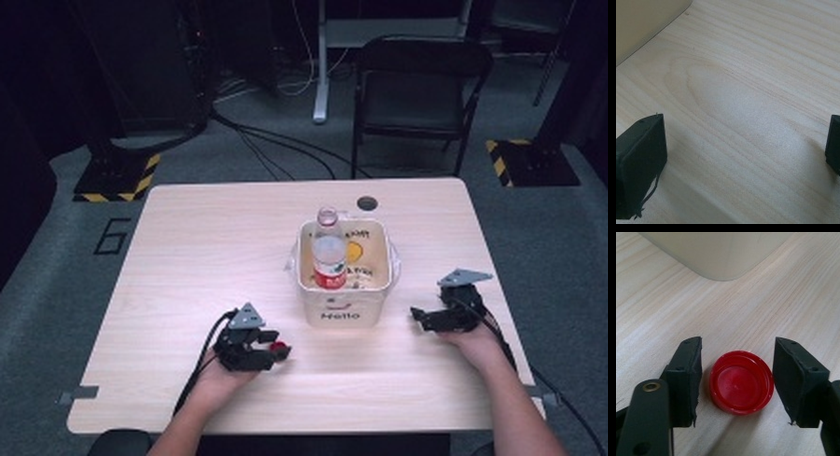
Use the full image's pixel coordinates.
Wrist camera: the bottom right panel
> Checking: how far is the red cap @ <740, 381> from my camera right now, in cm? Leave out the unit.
11.3
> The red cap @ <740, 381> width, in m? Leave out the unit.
0.035
